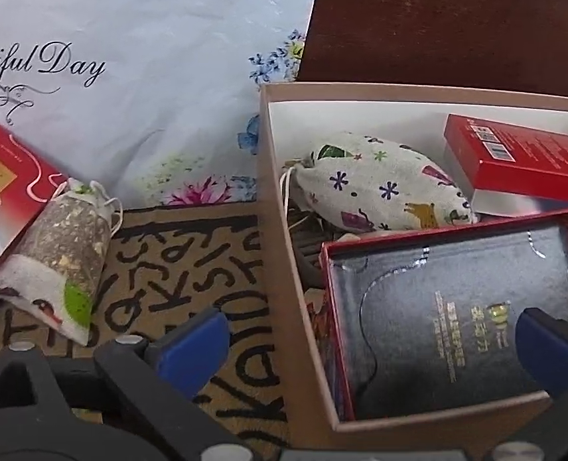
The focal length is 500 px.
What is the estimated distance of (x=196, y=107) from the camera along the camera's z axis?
1.253 feet

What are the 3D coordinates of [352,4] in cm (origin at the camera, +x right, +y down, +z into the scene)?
(4.8, -17.4, 35.1)

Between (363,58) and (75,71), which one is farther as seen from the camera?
(363,58)

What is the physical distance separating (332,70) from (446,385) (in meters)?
0.268

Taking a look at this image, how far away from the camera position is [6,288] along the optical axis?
285 millimetres

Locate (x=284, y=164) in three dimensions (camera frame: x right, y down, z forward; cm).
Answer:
(0.0, -4.9, 36.3)

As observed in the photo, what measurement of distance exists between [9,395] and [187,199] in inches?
14.18

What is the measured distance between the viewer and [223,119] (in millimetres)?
391

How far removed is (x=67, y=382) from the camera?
8.7cm

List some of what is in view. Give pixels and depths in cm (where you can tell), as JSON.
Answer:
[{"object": "open cardboard box", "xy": [284, 142]}, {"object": "printed cloth pouch", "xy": [378, 182], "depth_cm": 29.6}, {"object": "lettered tablecloth", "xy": [193, 255], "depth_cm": 37.4}, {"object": "flowered plastic bag", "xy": [79, 9], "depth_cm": 31.6}]

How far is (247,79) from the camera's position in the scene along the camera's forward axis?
37.4 centimetres

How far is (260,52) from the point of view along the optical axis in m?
0.361

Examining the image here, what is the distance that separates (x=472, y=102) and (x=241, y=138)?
0.633 feet

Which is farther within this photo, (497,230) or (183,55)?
(183,55)

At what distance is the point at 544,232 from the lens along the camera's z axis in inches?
8.94

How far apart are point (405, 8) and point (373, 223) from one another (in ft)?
0.625

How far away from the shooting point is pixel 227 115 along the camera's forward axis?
0.390 m

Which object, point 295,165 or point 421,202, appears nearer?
point 421,202
